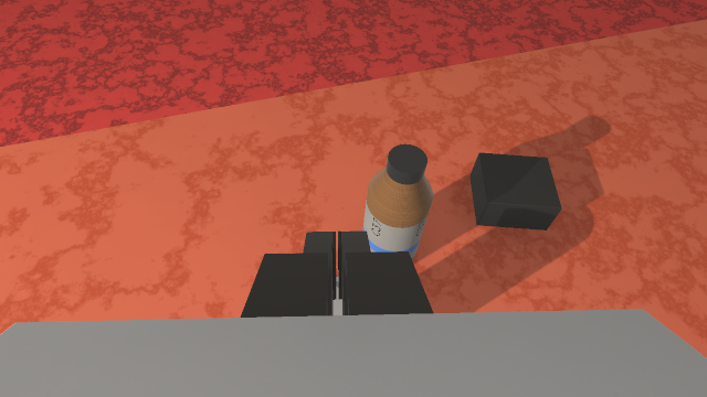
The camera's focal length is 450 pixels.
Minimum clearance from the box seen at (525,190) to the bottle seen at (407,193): 7 centimeters
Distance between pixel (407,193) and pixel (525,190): 17 centimeters
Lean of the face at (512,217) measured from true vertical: 0 deg
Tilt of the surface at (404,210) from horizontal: 62 deg
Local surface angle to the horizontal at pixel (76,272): 0 deg
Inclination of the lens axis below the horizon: 53 deg
